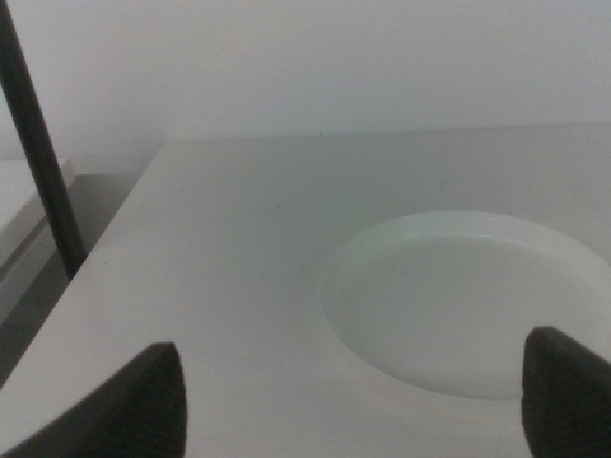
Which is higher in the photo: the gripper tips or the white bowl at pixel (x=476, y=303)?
the white bowl at pixel (x=476, y=303)
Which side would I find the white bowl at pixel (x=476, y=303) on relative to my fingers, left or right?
right
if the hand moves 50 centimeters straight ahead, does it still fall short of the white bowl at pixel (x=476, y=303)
no
